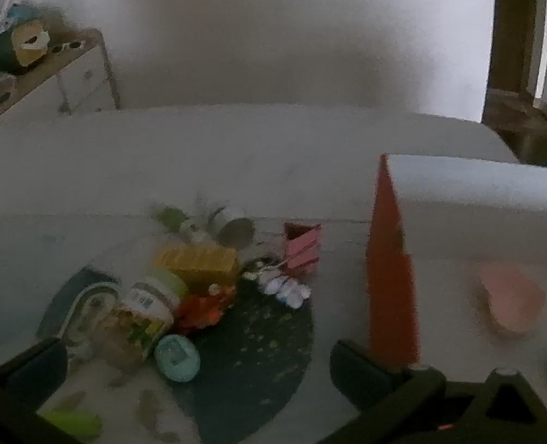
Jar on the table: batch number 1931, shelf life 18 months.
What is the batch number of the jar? Batch number 1931
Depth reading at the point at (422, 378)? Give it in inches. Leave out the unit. 3.4
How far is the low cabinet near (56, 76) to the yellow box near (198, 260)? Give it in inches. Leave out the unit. 35.9
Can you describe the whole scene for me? In a dim room, a cluster of small items, including a jar, a yellow block-like object and something pink, lies on a pale table with a dark rounded patch. An open box, red on the outside and white inside, stands on the right with a pink object in it. Dark gripper fingers reach in from the bottom, and a pale wall and a cabinet are visible behind.
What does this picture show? It shows a gripper's view of a pale table with a heap of small mixed objects and an open red and white box on the right.
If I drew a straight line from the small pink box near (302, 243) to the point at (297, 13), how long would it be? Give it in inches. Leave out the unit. 40.1
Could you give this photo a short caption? A pile of small colourful objects sits on a pale table beside an open box with red sides.
